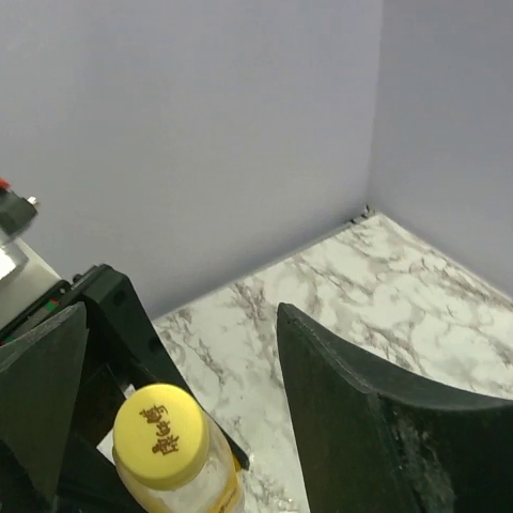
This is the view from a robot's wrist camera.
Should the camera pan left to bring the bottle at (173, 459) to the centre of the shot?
Yes
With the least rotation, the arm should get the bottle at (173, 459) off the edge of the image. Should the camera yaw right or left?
Right
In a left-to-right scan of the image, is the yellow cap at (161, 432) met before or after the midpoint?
Before
